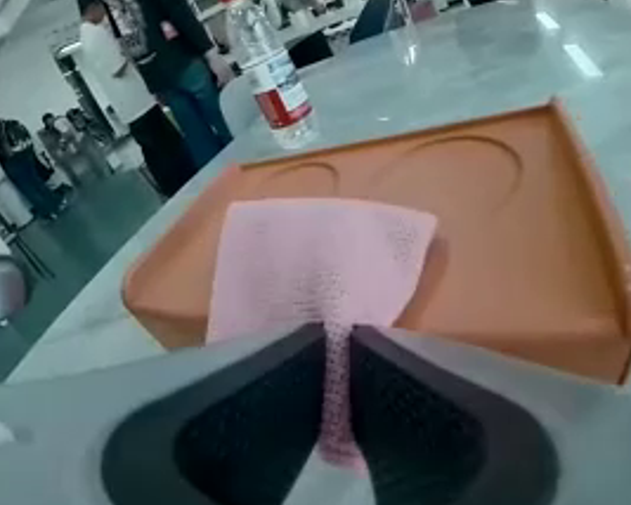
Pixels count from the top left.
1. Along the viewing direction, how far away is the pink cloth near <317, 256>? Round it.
I'd estimate 12 centimetres.
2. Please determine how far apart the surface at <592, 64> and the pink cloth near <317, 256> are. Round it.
I'd say 41 centimetres.
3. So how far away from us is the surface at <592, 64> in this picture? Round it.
Looks like 30 centimetres.
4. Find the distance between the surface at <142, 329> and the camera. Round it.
Close to 31 centimetres.
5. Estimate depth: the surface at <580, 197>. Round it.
The surface at <580, 197> sits about 12 centimetres away.
